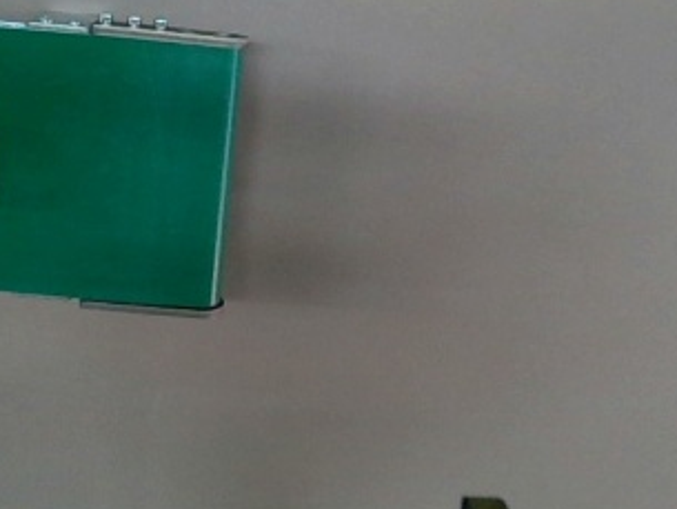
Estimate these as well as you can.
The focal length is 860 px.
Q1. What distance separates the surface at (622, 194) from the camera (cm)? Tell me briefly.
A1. It's 56.7 centimetres away.

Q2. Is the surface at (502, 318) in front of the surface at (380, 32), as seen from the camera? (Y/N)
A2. N.

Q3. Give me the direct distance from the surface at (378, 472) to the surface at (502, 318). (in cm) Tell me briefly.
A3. About 14.3 centimetres apart.

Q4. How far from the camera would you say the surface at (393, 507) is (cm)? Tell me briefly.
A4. Depth: 64.0 centimetres.

